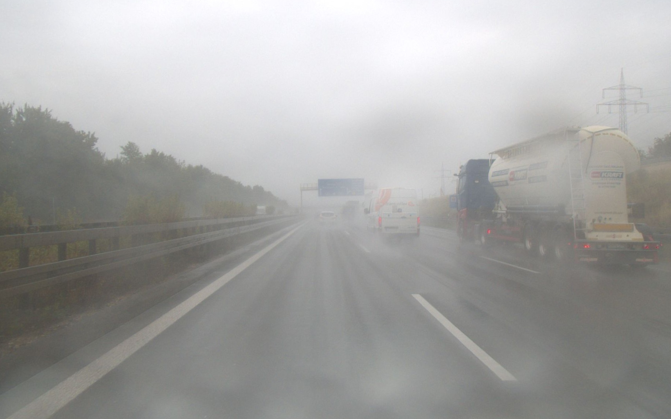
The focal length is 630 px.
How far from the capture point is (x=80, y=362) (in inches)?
245

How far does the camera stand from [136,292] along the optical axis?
1197 cm

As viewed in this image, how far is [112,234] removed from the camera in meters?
12.2

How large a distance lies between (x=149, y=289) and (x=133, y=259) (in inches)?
26.8

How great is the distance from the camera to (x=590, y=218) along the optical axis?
1641cm

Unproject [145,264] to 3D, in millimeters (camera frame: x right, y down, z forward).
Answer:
(-4534, 1260, 15110)

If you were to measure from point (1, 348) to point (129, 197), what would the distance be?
7783 millimetres

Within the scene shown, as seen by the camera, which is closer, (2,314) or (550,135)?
(2,314)

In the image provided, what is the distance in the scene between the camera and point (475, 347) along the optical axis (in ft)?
23.0

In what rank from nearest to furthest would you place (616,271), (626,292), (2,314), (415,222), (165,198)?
(2,314)
(616,271)
(626,292)
(165,198)
(415,222)

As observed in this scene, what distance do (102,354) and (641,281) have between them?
13876 mm

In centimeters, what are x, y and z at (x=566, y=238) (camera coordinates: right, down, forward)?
(604, 71, 1652)

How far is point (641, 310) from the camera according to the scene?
15947 mm

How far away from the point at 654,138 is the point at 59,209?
52.9 ft

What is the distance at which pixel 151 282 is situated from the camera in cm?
1348

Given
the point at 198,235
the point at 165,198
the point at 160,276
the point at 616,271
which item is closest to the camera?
the point at 160,276

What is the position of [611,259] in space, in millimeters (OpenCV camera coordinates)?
(6980, 1222, 15988)

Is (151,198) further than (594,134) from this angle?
No

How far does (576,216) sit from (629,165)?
73.3 inches

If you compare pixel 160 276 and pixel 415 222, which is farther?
pixel 415 222

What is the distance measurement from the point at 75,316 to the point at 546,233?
39.9 feet

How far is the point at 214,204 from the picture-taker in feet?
84.2

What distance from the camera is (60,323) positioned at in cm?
863
